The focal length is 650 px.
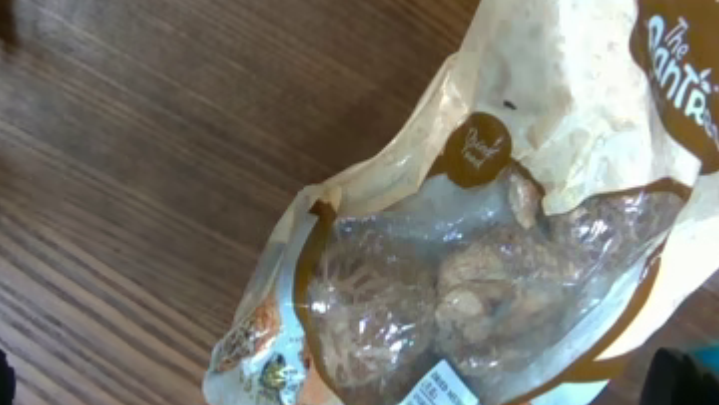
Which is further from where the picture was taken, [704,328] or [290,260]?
[704,328]

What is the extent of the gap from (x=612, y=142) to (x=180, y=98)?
0.419 ft

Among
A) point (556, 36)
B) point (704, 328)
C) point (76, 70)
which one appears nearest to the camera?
point (556, 36)

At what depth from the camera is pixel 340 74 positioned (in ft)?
0.682

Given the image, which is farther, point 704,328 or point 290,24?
point 704,328

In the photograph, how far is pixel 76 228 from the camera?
201 mm

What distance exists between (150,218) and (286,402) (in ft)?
0.232

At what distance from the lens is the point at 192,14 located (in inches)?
7.78

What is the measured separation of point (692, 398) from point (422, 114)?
13.2 centimetres

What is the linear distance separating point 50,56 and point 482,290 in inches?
5.80

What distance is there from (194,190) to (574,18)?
123mm

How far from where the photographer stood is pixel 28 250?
0.199 m

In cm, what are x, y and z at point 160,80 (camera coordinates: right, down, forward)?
(-6.3, -3.8, 19.9)

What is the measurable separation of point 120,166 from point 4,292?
2.12 inches

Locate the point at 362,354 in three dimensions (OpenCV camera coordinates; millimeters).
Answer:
(0, 42, 183)

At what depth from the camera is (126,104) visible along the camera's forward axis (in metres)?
0.198

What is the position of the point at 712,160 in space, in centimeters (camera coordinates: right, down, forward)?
(11.0, -1.3, 20.7)

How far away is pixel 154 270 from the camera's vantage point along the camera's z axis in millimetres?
207

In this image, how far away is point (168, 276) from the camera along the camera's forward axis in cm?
20.8

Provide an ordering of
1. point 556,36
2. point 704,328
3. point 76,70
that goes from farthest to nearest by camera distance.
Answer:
1. point 704,328
2. point 76,70
3. point 556,36

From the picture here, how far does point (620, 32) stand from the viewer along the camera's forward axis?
17.4 cm

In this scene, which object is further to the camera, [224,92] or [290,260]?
[224,92]

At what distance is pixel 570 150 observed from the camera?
0.182 meters
